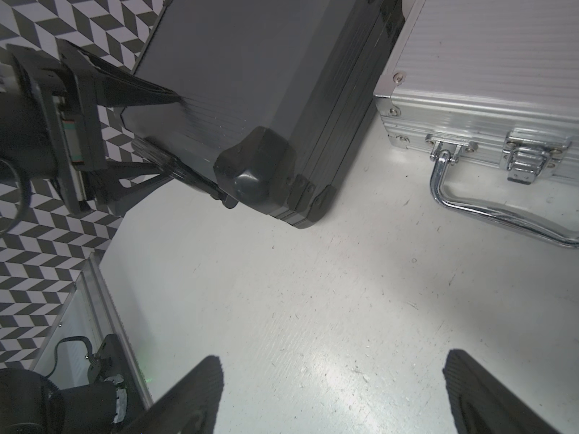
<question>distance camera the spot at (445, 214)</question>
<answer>18.2 cm</answer>
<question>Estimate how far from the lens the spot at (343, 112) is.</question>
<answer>20.4 cm</answer>
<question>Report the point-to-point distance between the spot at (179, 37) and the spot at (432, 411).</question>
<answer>39.7 cm</answer>
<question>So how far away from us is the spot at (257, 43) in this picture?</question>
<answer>20.3 cm</answer>
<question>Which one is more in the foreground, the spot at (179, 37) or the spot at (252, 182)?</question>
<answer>the spot at (252, 182)</answer>
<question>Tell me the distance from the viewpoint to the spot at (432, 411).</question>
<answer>15.4 cm</answer>
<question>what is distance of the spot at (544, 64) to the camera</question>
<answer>12.2 cm</answer>
